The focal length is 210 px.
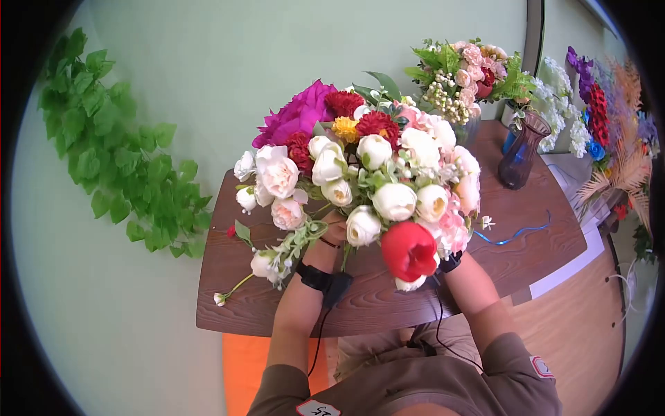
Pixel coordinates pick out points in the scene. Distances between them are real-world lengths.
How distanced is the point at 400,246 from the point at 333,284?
280 millimetres

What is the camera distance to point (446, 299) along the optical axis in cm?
35.1

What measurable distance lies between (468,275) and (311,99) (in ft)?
1.115

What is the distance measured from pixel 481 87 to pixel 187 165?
858 mm

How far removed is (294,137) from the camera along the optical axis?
0.633 ft

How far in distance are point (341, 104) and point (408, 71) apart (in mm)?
245

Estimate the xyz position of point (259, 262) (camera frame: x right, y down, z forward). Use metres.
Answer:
(-0.075, 0.051, 0.183)

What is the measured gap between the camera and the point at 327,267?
14.55 inches

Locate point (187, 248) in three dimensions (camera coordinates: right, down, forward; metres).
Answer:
(-0.570, 0.154, 0.635)

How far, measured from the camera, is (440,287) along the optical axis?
1.110 feet

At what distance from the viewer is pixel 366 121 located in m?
0.167

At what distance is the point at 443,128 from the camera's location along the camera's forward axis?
0.171m

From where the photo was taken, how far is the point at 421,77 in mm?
352

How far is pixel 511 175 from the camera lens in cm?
44.9

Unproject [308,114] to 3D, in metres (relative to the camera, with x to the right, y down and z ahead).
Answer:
(-0.033, -0.096, 0.205)

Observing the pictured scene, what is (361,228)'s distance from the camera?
0.139m
